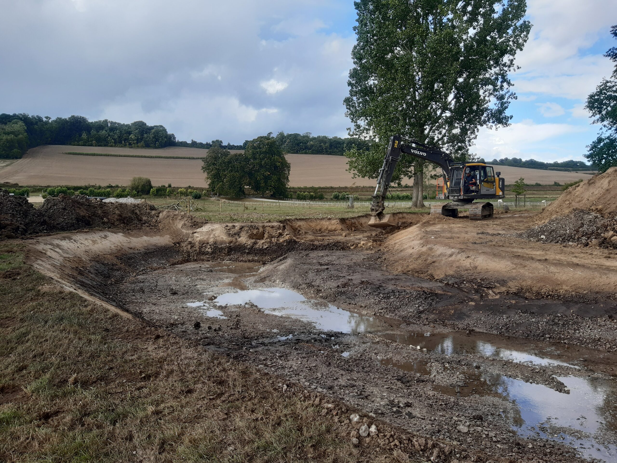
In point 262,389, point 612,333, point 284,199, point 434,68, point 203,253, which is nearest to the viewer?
point 262,389

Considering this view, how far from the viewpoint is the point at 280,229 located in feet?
63.3

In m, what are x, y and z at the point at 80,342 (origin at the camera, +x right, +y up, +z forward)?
(-3.55, -1.73, 6.15)

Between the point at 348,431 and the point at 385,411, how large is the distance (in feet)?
3.05

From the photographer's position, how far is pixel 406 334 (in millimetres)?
8477

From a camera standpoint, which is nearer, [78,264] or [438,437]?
[438,437]

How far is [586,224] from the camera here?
13.7m

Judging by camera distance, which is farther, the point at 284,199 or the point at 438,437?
the point at 284,199

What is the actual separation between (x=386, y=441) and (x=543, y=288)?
7452mm

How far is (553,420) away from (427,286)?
5.75 meters

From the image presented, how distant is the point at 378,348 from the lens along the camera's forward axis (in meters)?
7.55

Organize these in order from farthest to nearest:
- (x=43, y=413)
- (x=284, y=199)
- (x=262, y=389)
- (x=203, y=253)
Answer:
(x=284, y=199) > (x=203, y=253) > (x=262, y=389) > (x=43, y=413)

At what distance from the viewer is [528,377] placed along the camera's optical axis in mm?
6367

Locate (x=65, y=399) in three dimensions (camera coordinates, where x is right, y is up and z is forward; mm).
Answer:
(-2792, -1938, 4543)

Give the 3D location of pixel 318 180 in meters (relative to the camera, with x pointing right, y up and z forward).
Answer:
(1.60, 8.42, 64.56)

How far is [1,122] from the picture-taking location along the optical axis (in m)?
67.7

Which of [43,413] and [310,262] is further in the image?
[310,262]

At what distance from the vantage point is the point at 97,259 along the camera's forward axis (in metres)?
14.4

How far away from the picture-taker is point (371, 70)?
29.5 m

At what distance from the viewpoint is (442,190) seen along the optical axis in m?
22.5

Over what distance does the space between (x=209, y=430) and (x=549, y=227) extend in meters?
14.6

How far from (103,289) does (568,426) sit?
1162 centimetres

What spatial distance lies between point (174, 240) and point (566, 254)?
1633 cm
